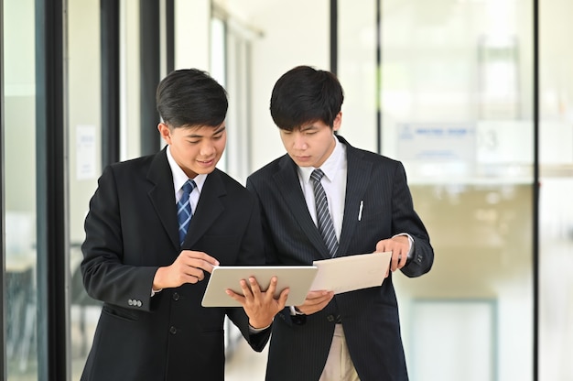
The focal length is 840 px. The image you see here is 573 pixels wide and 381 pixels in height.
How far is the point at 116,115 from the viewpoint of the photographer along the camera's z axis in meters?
4.47

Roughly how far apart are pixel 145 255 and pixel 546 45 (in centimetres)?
324

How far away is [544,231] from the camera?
4.71m

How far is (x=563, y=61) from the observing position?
184 inches

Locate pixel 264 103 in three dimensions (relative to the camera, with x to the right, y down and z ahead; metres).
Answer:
(-0.12, -0.49, 4.81)

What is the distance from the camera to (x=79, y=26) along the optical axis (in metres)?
3.93

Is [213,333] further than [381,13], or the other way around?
[381,13]

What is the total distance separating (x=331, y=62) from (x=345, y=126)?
0.37 metres

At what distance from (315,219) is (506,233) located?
96.2 inches

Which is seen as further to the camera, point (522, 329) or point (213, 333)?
point (522, 329)

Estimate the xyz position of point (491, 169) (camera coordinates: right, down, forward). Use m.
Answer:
(1.14, -0.11, 4.69)

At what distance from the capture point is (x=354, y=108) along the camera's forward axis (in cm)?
473

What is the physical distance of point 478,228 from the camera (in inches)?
185

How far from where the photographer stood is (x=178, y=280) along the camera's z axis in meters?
2.01

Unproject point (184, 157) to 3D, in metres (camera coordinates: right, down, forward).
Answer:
(-0.27, -0.09, 2.21)

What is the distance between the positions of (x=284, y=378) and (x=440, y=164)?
2.43 m

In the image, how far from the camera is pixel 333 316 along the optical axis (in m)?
2.53

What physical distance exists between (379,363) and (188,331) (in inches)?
25.6

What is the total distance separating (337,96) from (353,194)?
12.0 inches

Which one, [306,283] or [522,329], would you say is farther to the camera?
[522,329]

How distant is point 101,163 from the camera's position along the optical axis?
4.29 metres

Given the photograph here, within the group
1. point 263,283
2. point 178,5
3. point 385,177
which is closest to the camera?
point 263,283

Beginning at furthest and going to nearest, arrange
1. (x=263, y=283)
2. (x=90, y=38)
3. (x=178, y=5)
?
(x=178, y=5) → (x=90, y=38) → (x=263, y=283)
